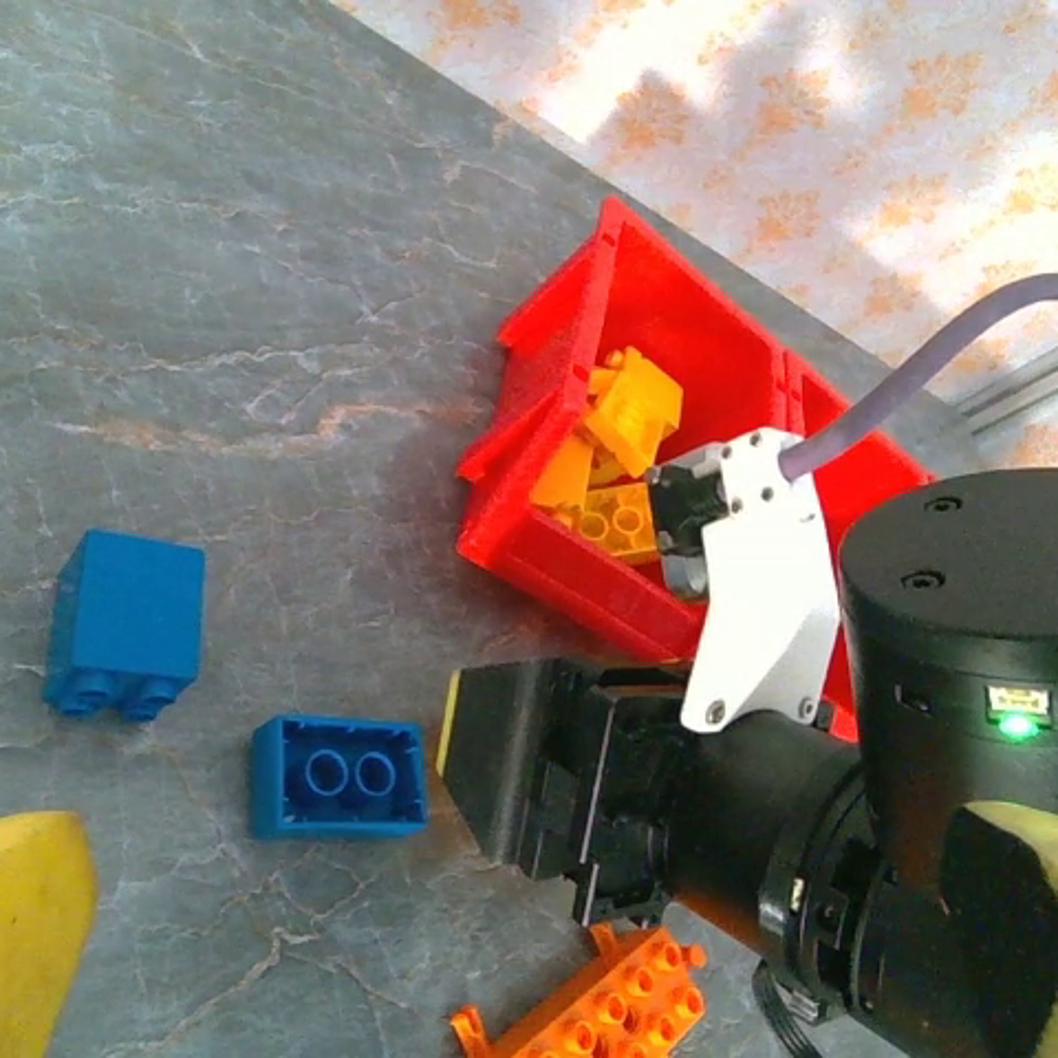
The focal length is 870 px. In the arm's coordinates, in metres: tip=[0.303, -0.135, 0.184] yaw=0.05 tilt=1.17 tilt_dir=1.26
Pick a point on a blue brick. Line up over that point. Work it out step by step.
Blue brick: at (126, 618)
Where the gripper would land: (68, 987)
Gap right in the image ≈ -0.015 m, after correcting for the viewing angle (in raw pixels, the point is right of the landing spot)
Gap up in the image ≈ 0.082 m
Image right, in the arm's axes = (cos(yaw), sin(yaw)) = (cos(0.05), sin(0.05)) = (0.999, 0.050)
Image up, in the arm's axes = (-sin(yaw), cos(yaw)) = (-0.050, 0.999)
Move = gap right × image right + gap up × image up = -0.015 × (0.999, 0.050) + 0.082 × (-0.050, 0.999) = (-0.019, 0.081) m
Target = tip + move = (0.303, -0.135) + (-0.019, 0.081) = (0.284, -0.054) m
Distance to move = √((-0.019)² + 0.081²) = 0.083 m
Lined up before the move (within 0.02 m)? 0.083 ≥ 0.02, so no
